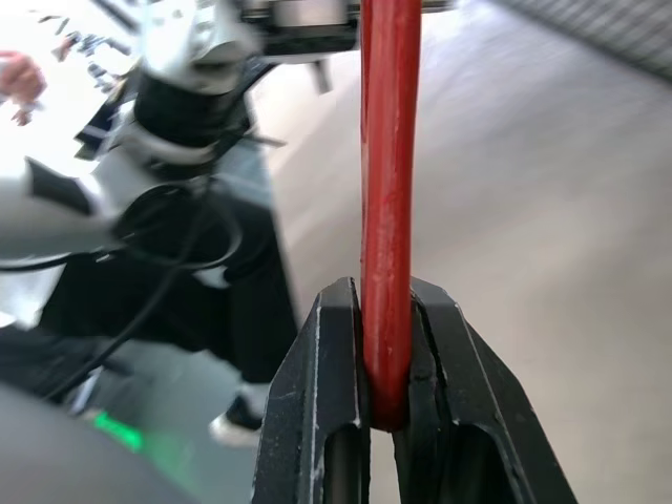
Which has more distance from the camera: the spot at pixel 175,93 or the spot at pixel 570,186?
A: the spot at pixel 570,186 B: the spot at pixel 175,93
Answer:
B
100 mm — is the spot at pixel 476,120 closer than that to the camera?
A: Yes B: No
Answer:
B
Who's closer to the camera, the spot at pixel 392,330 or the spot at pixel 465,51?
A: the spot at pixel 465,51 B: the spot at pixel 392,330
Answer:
B
